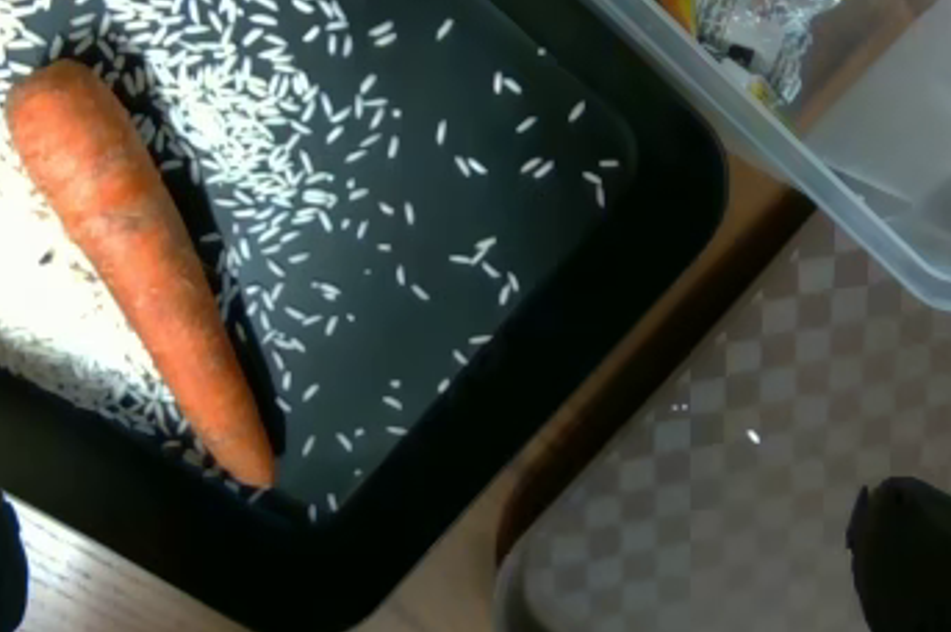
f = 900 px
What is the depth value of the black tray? Maybe 0.283 metres.
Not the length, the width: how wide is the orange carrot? I'd estimate 0.024 metres.
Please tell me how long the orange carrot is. I make the orange carrot about 0.133 metres.
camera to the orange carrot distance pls 0.218 metres, roughly.
